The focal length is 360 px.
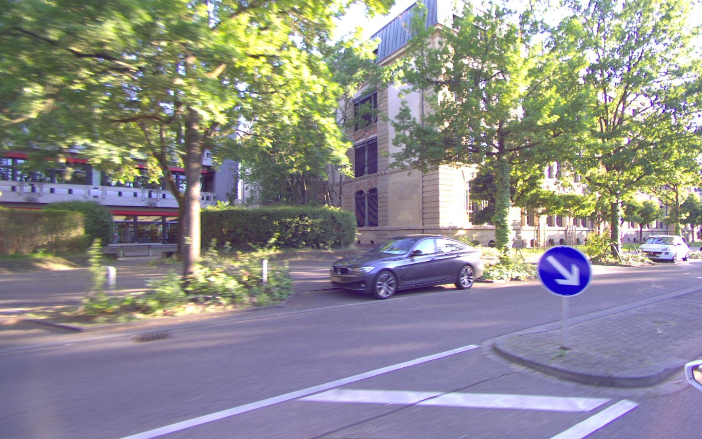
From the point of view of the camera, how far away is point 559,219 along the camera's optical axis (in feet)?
131

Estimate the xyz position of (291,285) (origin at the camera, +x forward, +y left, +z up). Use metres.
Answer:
(9.69, 1.66, -1.63)

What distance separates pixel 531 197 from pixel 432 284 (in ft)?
63.6

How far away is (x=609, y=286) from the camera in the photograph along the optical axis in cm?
985

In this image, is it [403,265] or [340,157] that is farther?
[403,265]

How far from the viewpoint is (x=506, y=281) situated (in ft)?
36.9

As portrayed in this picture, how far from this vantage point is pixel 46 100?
679cm

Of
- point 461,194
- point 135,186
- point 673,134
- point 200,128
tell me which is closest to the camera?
point 200,128

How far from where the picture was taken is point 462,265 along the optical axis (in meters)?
10.2

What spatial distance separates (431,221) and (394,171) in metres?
6.28

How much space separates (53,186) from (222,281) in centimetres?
3267

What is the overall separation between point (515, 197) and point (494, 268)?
13.6 metres

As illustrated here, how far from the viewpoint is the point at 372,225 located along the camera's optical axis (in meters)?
33.8

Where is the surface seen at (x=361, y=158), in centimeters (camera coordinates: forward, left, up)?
(3581, -79, 607)

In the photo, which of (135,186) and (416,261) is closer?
(416,261)

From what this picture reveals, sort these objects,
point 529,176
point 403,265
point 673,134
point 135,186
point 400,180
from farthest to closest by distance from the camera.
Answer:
point 135,186 > point 400,180 > point 529,176 > point 673,134 > point 403,265

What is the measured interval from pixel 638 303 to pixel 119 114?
37.5ft

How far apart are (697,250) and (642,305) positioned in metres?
25.3

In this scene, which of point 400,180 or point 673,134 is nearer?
point 673,134

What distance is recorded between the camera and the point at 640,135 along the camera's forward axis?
661 inches

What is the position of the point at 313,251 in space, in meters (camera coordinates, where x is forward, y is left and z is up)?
(17.99, 2.00, -1.42)

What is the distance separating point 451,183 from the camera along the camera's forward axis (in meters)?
27.9

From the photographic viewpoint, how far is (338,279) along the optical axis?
29.3 feet
